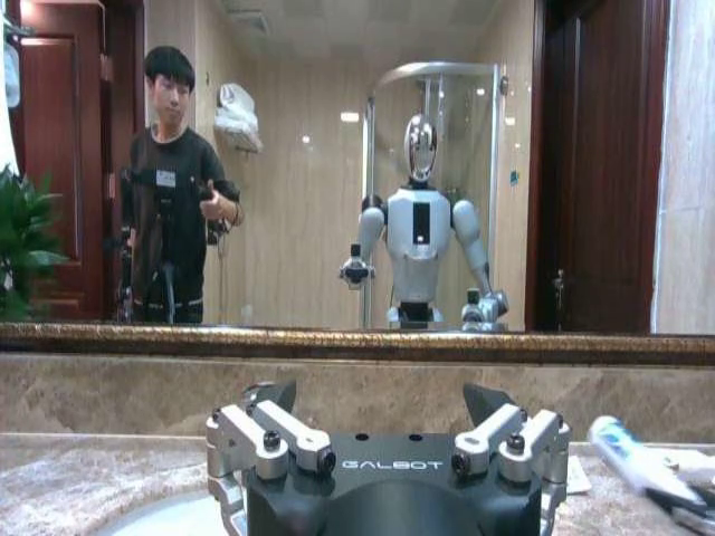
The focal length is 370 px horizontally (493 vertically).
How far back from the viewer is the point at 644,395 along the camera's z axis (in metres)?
0.753

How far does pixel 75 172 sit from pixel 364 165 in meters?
1.752

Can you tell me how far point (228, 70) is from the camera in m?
2.339

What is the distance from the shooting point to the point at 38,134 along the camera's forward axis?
66.49 inches

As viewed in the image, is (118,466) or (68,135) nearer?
(118,466)

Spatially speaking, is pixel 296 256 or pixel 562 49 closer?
pixel 562 49

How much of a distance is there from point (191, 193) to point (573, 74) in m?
1.744

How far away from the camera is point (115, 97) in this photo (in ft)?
5.785

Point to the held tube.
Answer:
(636, 457)

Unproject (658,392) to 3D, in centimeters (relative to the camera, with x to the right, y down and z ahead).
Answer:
(62.0, 18.5, 75.3)

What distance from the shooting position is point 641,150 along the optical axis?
3.988 feet

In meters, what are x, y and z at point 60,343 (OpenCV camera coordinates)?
(-0.635, 0.107, 0.745)

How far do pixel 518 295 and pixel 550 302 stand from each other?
0.687ft

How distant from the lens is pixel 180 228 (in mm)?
1469

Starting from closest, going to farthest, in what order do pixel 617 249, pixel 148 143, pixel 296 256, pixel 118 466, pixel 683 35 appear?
pixel 118 466
pixel 683 35
pixel 617 249
pixel 148 143
pixel 296 256

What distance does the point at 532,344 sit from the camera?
0.737 metres

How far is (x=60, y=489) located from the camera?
1.968 feet

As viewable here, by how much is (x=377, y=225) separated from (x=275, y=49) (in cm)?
172.9
